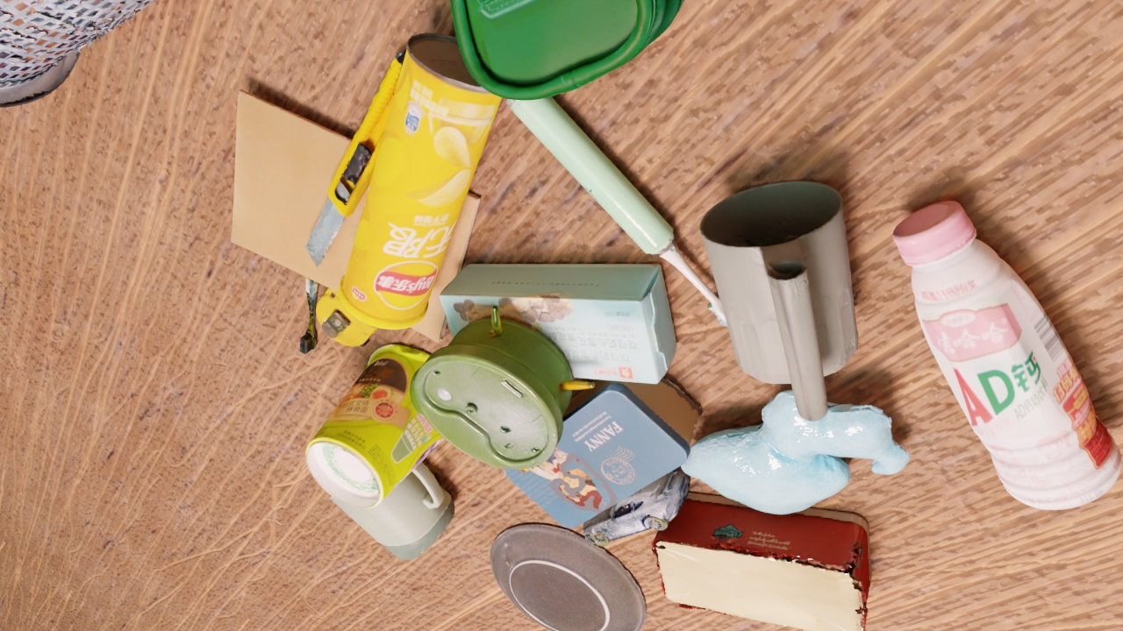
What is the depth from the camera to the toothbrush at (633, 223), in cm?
55.2
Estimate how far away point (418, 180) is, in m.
0.543
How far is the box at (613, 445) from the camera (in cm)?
66.5
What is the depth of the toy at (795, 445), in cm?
60.1
